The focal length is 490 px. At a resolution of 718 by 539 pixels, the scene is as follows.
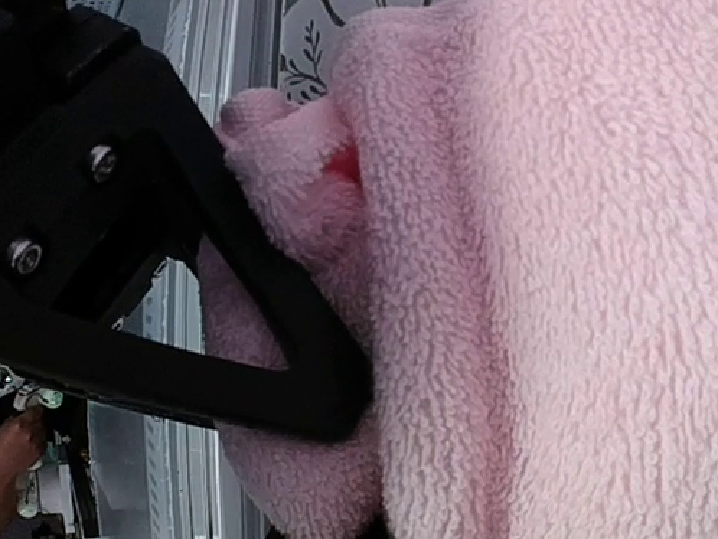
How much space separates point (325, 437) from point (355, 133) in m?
0.05

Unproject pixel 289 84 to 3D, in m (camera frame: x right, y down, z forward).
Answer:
(-0.022, -0.060, 0.152)

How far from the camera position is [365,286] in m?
0.08

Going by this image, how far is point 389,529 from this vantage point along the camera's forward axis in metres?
0.07

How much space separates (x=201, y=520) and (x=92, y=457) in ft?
1.51

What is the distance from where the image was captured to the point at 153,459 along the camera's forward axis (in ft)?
0.86

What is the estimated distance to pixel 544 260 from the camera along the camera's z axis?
63 mm

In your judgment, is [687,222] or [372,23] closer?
[687,222]

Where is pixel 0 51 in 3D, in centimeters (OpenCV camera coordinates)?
(-5.9, -3.7, 6.1)

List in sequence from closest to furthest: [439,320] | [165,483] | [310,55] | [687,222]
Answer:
1. [687,222]
2. [439,320]
3. [310,55]
4. [165,483]

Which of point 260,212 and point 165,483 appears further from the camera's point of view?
point 165,483

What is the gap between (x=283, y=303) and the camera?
8.2 centimetres

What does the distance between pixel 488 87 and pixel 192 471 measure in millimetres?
211

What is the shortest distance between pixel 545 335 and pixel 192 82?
23.6 centimetres

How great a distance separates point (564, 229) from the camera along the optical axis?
61 mm

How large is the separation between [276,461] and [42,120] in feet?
0.23

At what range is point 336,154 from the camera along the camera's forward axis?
81mm

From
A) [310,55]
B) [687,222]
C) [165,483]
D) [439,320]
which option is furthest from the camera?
[165,483]

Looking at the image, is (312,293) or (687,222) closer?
(687,222)

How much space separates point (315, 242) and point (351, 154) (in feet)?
0.05

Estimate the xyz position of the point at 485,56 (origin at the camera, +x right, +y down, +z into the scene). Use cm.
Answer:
(2.0, -3.4, 7.2)

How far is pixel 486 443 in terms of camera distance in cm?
6.5

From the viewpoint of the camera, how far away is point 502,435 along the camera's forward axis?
0.07m
